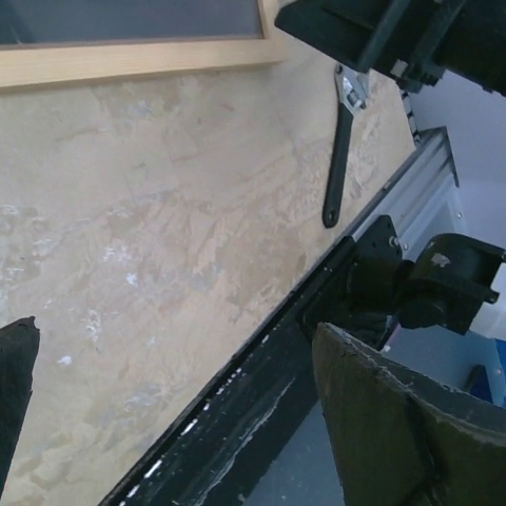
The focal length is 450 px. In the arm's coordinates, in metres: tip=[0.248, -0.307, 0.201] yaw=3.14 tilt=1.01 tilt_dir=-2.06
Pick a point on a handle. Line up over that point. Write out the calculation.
Handle: at (346, 118)
Where the gripper would land: (15, 294)
Offset right in the picture ≈ 0.346 m
Offset up in the picture ≈ 0.179 m
Picture right, in the arm's axes = (cos(yaw), sin(yaw)) = (cos(3.14), sin(3.14)) = (-1.000, 0.002)
Picture up, in the arm's axes = (-sin(yaw), cos(yaw)) = (-0.002, -1.000)
Move = offset right × picture right + offset up × picture up = 0.346 × (-1.000, 0.002) + 0.179 × (-0.002, -1.000) = (-0.346, -0.178) m
New position = tip + move = (0.248, -0.307) + (-0.346, -0.178) = (-0.098, -0.485) m
Length of the move = √((-0.346)² + (-0.178)²) = 0.389 m
Lined up already (within 0.02 m)? 0.389 ≥ 0.02, so no
